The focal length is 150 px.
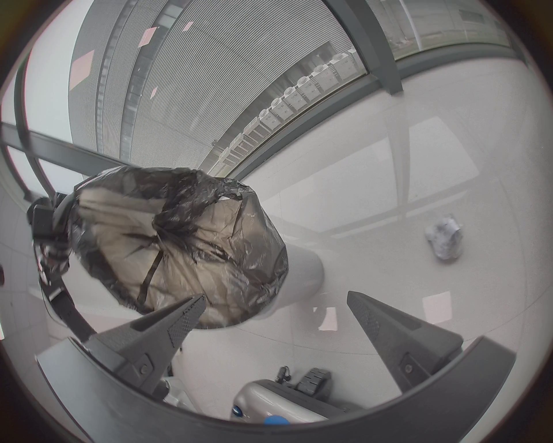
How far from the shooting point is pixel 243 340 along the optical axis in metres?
0.644

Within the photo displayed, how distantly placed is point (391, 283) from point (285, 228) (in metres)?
0.428

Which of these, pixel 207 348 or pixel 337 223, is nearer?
pixel 337 223

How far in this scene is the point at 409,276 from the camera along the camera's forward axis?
0.949 feet

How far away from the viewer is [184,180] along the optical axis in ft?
0.569

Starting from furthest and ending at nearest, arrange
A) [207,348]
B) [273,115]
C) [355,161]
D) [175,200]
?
1. [207,348]
2. [273,115]
3. [355,161]
4. [175,200]

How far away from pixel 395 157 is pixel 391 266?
1.076ft

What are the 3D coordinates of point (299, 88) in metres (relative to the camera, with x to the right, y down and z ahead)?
(0.100, -0.562, 0.496)

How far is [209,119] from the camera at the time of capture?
613mm

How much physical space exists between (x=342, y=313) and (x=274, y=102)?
852mm

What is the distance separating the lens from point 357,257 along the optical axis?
402 mm

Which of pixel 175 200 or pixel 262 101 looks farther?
pixel 262 101

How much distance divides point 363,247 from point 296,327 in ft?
1.218

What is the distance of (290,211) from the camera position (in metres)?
0.624

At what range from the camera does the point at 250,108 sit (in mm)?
578

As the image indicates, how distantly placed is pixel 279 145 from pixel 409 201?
2.044 feet

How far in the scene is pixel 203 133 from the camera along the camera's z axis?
2.236 feet

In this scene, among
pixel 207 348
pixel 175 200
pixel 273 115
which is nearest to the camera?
pixel 175 200

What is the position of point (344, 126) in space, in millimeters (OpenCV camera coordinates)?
(280, -386, 510)

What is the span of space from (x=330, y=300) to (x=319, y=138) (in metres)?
0.642

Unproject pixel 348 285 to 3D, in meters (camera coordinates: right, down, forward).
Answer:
(0.216, 0.191, 0.400)

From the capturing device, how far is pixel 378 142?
40.9 cm
